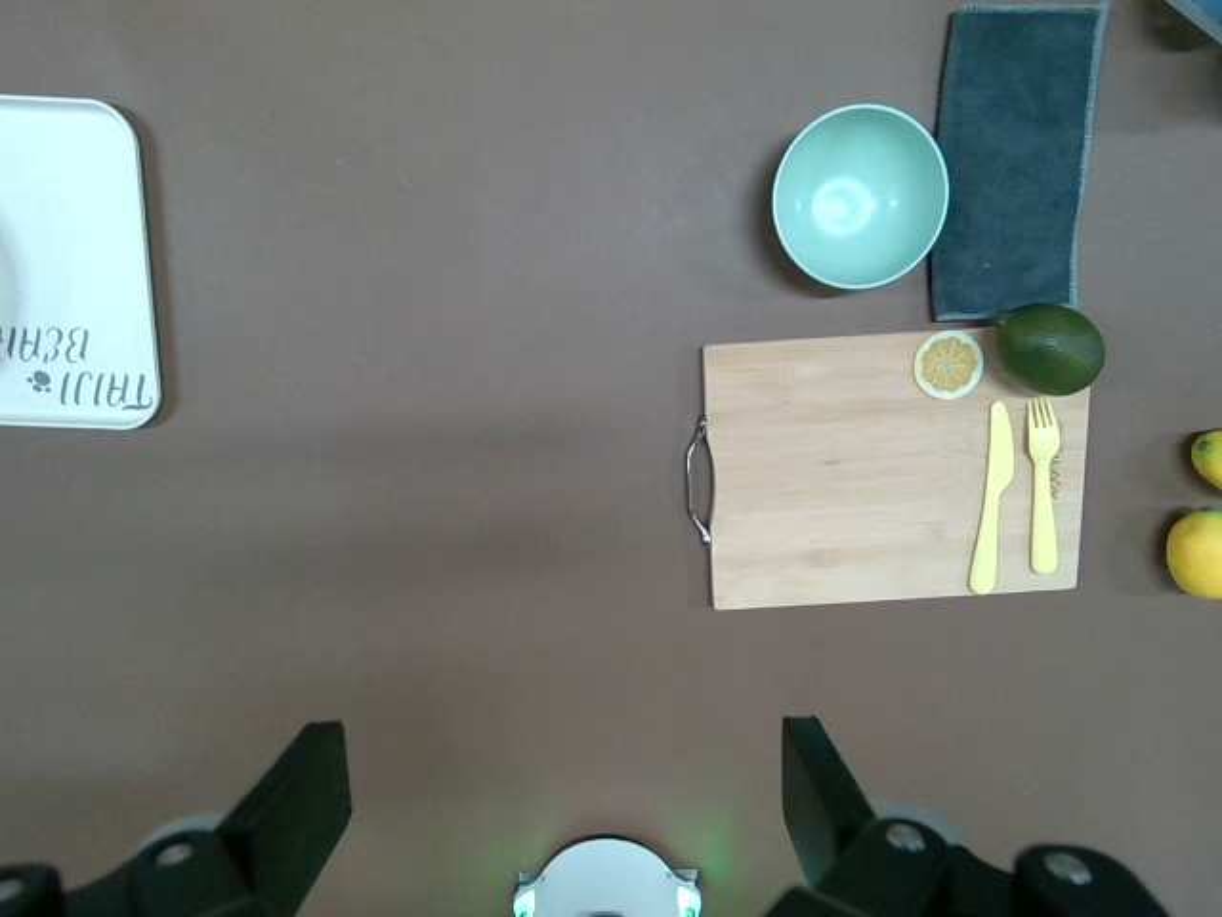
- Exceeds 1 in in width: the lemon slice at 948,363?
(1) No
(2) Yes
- 2
